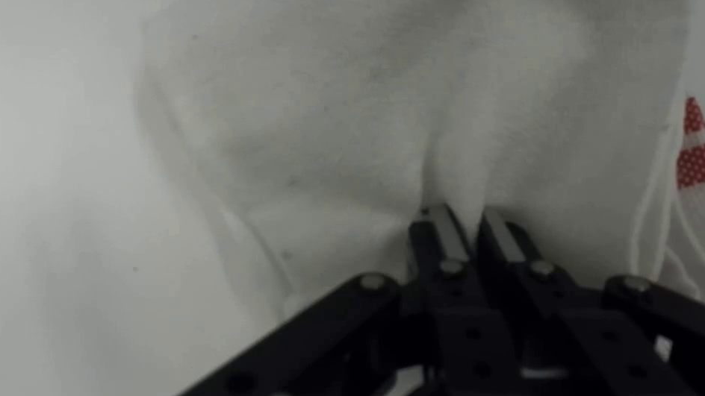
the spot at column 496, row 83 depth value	0.16 metres
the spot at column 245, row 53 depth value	0.17 metres
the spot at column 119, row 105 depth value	0.19 metres
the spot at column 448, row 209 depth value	0.16 metres
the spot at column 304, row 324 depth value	0.11 metres
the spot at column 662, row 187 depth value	0.15 metres
